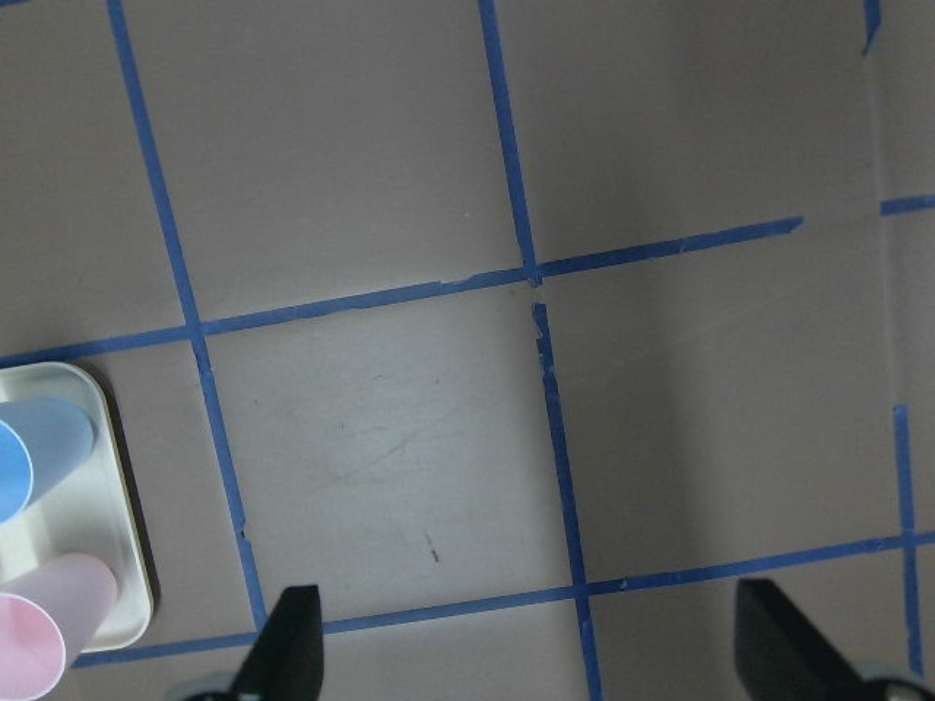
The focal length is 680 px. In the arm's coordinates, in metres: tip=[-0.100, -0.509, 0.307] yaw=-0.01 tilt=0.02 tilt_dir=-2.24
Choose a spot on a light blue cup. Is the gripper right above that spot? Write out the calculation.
Light blue cup: at (47, 434)
Going straight down, the gripper lands at: (497, 375)
Error right in the picture: about -0.288 m
Error up in the picture: about -0.025 m
Picture right, in the arm's axes = (cos(yaw), sin(yaw)) = (cos(-0.01), sin(-0.01)) = (1.000, -0.010)
Picture up, in the arm's axes = (-sin(yaw), cos(yaw)) = (0.010, 1.000)
Move = error right * picture right + error up * picture up = -0.288 * (1.000, -0.010) + (-0.025) * (0.010, 1.000) = (-0.288, -0.022) m
New position = tip + move = (-0.100, -0.509) + (-0.288, -0.022) = (-0.388, -0.531) m
Distance to move = sqrt((-0.288)^2 + (-0.022)^2) = 0.289 m
Lined up (within 0.02 m)? 0.289 >= 0.02, so no
